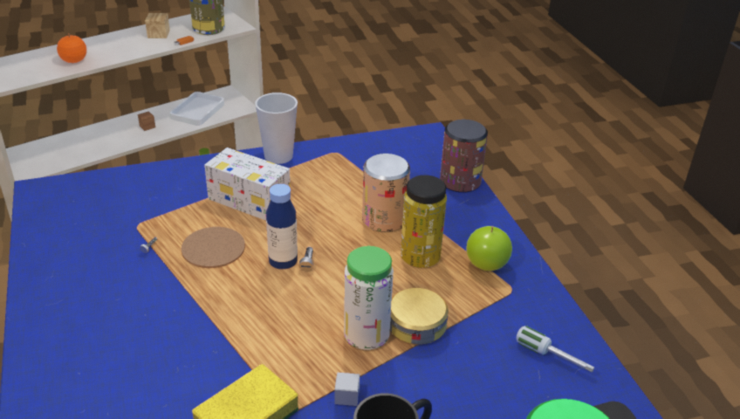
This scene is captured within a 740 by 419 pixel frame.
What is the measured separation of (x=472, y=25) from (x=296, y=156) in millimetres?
2181

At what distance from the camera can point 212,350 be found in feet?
3.585

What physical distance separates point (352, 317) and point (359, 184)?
0.398m

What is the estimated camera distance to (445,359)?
43.01 inches

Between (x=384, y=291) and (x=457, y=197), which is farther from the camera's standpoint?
(x=457, y=197)

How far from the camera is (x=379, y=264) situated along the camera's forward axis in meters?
1.028

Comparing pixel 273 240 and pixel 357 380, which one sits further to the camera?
pixel 273 240

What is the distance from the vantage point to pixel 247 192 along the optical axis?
4.297ft

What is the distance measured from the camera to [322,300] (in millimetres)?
1174

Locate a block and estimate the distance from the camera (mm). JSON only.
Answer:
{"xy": [346, 388], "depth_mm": 1004}

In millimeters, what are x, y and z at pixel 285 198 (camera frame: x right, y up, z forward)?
(-122, 16, 1161)

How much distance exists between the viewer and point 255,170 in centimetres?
131.4

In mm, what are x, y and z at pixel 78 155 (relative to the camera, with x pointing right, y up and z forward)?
(-760, 140, 2087)

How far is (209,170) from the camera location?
52.22 inches

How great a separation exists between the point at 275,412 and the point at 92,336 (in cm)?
30.9

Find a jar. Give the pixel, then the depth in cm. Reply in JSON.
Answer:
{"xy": [423, 221], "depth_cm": 117.9}

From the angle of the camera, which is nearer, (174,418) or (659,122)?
(174,418)

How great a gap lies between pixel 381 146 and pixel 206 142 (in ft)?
4.117

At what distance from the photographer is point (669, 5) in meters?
2.782
